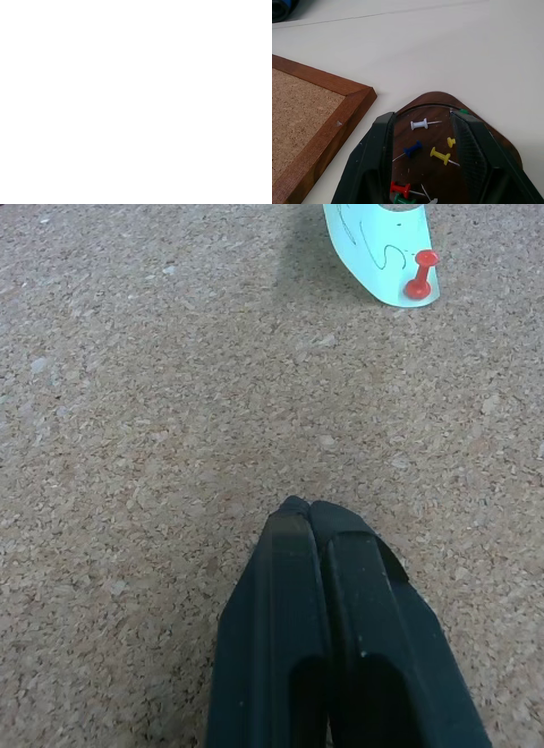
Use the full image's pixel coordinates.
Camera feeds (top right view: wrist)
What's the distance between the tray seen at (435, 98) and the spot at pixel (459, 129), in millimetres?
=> ~65 millimetres
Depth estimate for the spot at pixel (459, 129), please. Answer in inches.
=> It's roughly 3.5 inches from the lens.
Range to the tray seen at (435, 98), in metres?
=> Depth: 0.152 metres.
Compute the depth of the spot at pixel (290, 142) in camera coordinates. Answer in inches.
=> 5.7 inches.
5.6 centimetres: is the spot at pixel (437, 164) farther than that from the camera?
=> yes
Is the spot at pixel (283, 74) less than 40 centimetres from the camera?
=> yes
